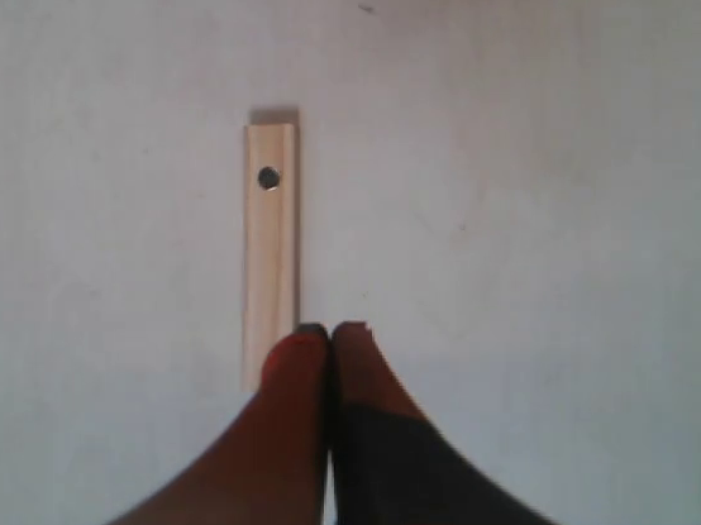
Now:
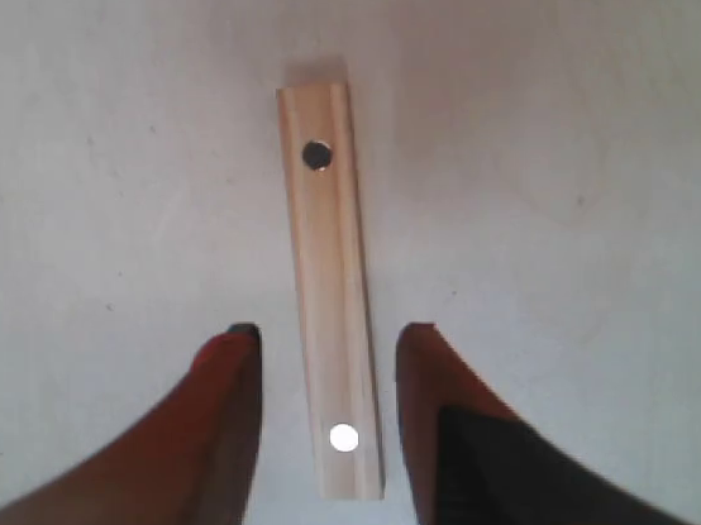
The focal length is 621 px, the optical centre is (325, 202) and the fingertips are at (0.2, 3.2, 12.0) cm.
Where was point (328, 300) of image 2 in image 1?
[267, 293]
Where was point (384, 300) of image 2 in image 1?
[310, 299]
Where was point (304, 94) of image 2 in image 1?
[264, 131]
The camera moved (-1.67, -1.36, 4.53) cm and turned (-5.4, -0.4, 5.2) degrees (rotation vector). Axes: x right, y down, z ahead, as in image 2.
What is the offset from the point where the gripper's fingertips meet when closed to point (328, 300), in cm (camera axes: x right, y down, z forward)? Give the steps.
Match in image 1: (267, 293)
Lens distortion: small
Corrected for the turn = (267, 293) rotated by (5.4, 0.4, -5.2) degrees = (278, 239)
Parallax in y = 239 - 300 = -61 px
Pixels from centre = 239 - 202 = 37 px
Depth = (focal length × move down - pixels from centre × move ahead) / parallax = (621 × (-1.36) - 37 × 4.53) / (-61) = (-844.56 - 167.61) / (-61) = -1012.17 / (-61) = 16.6 cm
Right of the camera = (x - centre x) × depth / focal length = (328 - 325) × 16.6 / 621 = 0.1 cm
Down from the camera = (y - centre y) × depth / focal length = (300 - 202) × 16.6 / 621 = 2.6 cm
Offset = (right, down, depth) - fingertips = (0.1, 2.6, 16.6) - (0.2, 3.2, 12.0) = (-0.1, -0.6, 4.6) cm
If I closed now, would that point be between the fingertips? no
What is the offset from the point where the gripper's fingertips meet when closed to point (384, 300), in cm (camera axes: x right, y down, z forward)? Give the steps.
Match in image 1: (310, 299)
Lens distortion: small
Corrected for the turn = (310, 299) rotated by (5.4, 0.4, -5.2) degrees = (321, 241)
Parallax in x = 321 - 384 = -63 px
Pixels from centre = 321 - 325 = -4 px
Depth = (focal length × move right - pixels from centre × move ahead) / parallax = (621 × (-1.67) - (-4) × 4.53) / (-63) = (-1037.07 - (-18.12)) / (-63) = -1018.95 / (-63) = 16.2 cm
Right of the camera = (x - centre x) × depth / focal length = (384 - 325) × 16.2 / 621 = 1.5 cm
Down from the camera = (y - centre y) × depth / focal length = (300 - 202) × 16.2 / 621 = 2.6 cm
Offset = (right, down, depth) - fingertips = (1.5, 2.6, 16.2) - (0.2, 3.2, 12.0) = (1.3, -0.6, 4.2) cm
If I closed now, would that point be between the fingertips? no
